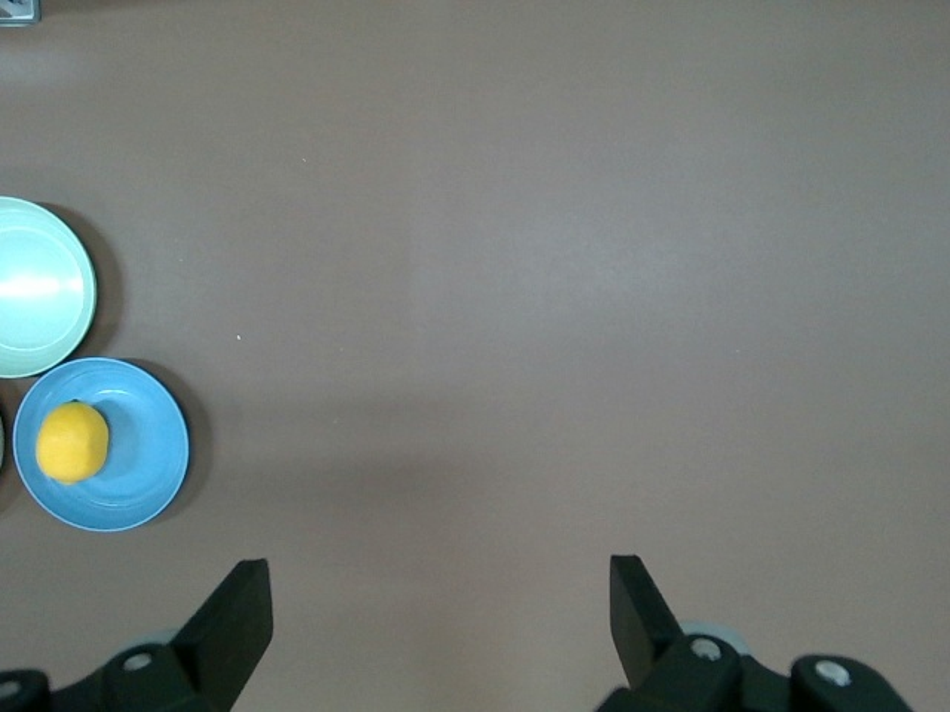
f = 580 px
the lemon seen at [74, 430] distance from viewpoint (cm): 60
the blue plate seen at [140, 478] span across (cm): 19
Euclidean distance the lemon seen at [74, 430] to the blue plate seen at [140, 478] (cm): 9
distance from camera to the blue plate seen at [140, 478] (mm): 656
